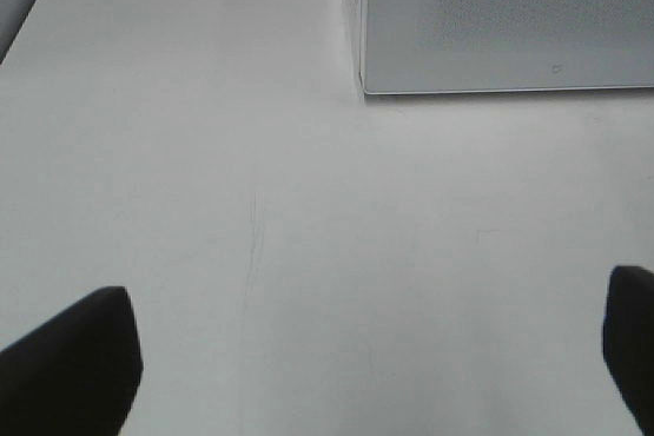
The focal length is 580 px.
Q: How far is the microwave near [467, 4] from the end effector fingertips in cm? Reply in plain English.
A: The separation between the fingertips and the microwave near [467, 4] measures 38.8cm.
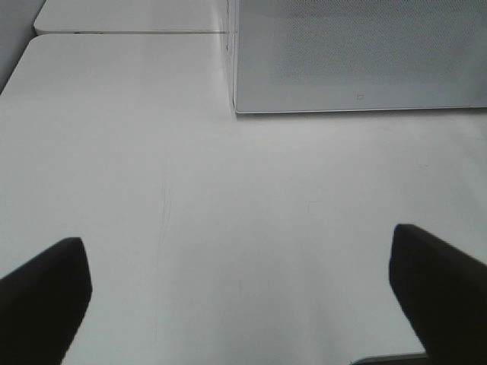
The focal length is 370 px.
Q: How far is the microwave near [303, 55] from the end effector fingertips in cm? Reply in plain English.
A: The separation between the fingertips and the microwave near [303, 55] measures 38.7cm.
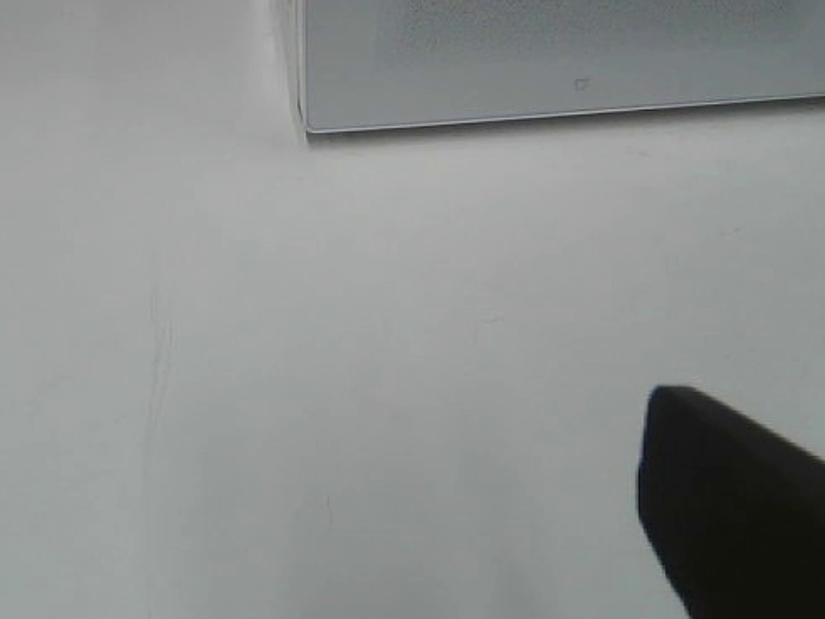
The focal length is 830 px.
Q: How far is the microwave near [441, 7] from the end effector fingertips in cm? Reply in plain English.
A: The separation between the fingertips and the microwave near [441, 7] measures 39.0cm.
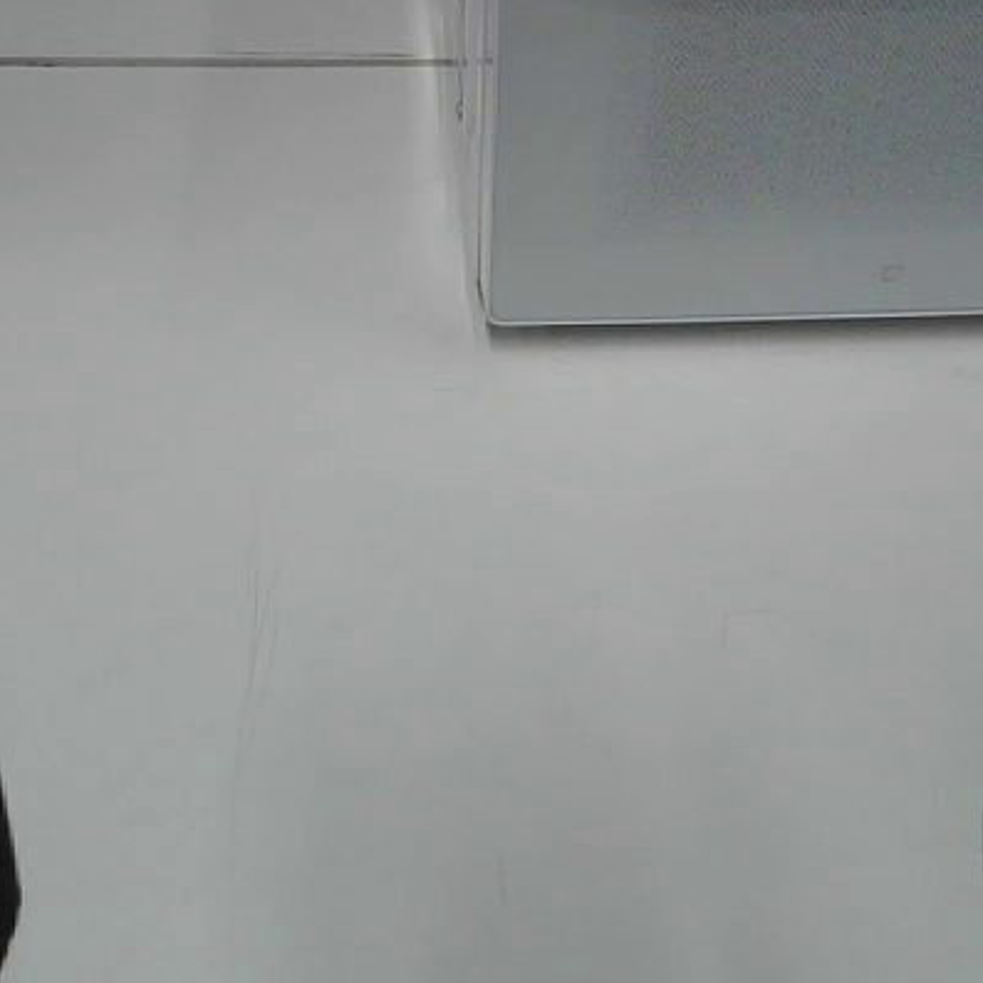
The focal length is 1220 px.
Q: How far is the microwave near [701, 134] from the end effector fingertips in cm? Reply in plain English.
A: The separation between the fingertips and the microwave near [701, 134] measures 38.6cm.
